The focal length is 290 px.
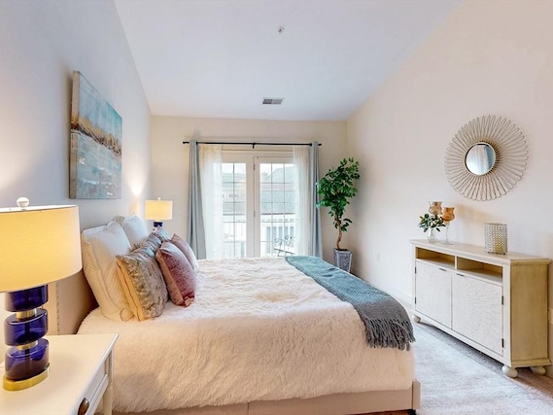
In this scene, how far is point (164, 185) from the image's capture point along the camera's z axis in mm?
4554

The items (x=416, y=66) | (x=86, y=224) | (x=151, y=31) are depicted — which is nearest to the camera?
(x=86, y=224)

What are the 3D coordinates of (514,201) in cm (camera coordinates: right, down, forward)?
(194, -5, 247)

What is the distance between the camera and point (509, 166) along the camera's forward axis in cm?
250

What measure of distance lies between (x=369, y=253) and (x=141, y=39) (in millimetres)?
4076

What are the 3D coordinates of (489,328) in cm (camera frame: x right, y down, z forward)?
(162, 92, 230)

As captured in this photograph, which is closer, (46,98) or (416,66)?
(46,98)

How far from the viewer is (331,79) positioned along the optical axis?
389 cm

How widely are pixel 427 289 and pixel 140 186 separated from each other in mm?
3466

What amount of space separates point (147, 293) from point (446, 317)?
256 cm

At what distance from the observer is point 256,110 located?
178 inches

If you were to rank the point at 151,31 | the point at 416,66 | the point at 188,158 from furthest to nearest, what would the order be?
the point at 188,158
the point at 416,66
the point at 151,31

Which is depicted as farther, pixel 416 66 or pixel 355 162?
pixel 355 162

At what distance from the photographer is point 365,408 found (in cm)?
170

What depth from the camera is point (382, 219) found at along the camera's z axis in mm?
4207

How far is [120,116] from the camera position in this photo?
2661mm

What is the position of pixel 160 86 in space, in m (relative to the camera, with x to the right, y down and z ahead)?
(-1.53, -1.59, 3.81)

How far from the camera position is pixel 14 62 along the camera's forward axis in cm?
123

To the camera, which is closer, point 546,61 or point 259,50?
point 546,61

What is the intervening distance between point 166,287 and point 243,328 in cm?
58

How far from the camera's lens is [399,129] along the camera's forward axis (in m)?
3.82

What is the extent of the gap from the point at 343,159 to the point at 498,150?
2.47 m

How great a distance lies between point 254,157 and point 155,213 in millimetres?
1933
